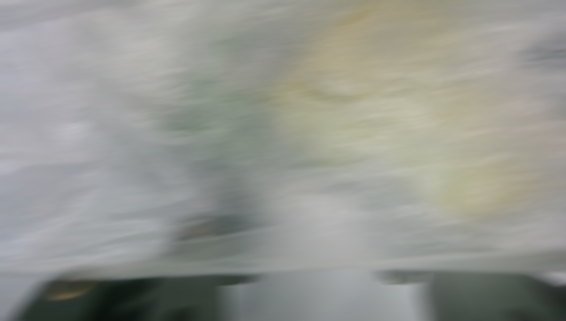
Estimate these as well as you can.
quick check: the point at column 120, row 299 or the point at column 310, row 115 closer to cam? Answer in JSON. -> {"answer": "point at column 120, row 299"}
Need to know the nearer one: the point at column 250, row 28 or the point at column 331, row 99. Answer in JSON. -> {"answer": "point at column 331, row 99"}
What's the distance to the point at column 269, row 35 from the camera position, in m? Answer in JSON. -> {"answer_m": 0.137}
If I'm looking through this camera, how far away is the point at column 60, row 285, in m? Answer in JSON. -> {"answer_m": 0.057}
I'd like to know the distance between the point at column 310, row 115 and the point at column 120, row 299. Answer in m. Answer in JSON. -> {"answer_m": 0.082}
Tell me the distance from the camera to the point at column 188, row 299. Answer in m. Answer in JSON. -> {"answer_m": 0.053}
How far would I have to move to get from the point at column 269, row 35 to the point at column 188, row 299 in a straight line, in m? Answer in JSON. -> {"answer_m": 0.120}
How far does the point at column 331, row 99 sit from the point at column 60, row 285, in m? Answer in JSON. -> {"answer_m": 0.097}
